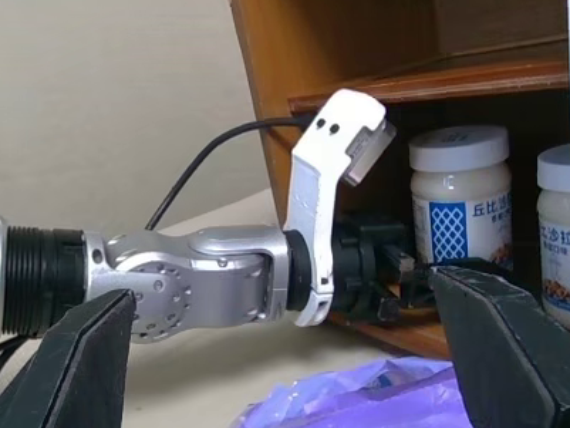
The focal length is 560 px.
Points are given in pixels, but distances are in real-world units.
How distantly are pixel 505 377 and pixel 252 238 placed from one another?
0.734 feet

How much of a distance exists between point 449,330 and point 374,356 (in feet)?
0.822

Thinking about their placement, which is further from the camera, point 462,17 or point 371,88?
point 462,17

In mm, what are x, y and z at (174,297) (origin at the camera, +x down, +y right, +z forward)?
(43, -56, 280)

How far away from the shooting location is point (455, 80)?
9.95 inches

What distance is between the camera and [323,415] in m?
0.204

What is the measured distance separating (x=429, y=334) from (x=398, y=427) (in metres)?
0.123

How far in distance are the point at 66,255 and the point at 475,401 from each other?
215mm

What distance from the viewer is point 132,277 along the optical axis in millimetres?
268

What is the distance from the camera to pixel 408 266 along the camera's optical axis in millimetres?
310

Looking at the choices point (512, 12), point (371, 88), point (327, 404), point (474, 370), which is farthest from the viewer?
point (512, 12)

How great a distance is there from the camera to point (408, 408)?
0.195 meters

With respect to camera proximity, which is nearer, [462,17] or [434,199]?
[434,199]

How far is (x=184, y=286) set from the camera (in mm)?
280

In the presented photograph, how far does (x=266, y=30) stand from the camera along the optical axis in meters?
0.366

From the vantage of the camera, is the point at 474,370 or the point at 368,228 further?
the point at 368,228

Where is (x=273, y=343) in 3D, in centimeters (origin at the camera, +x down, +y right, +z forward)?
(9.1, -0.8, 39.0)

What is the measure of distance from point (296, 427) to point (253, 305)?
4.16 inches

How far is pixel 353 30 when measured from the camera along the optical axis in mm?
412

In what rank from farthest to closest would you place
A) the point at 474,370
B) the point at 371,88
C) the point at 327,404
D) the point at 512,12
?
the point at 512,12 > the point at 371,88 > the point at 327,404 > the point at 474,370

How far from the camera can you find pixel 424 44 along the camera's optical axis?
0.459 meters

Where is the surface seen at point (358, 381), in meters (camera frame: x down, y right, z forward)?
(0.067, 0.029, 0.224)

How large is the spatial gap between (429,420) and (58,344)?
5.87 inches
